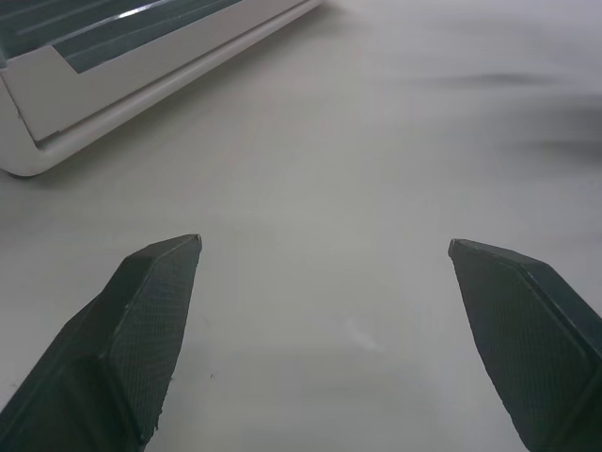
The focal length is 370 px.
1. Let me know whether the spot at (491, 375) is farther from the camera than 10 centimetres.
no
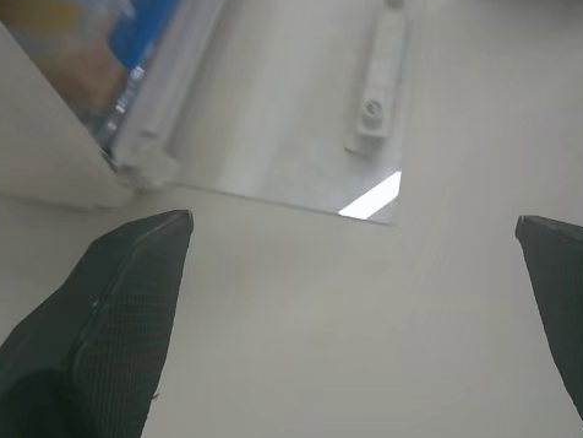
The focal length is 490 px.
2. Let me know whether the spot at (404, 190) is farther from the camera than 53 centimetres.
no
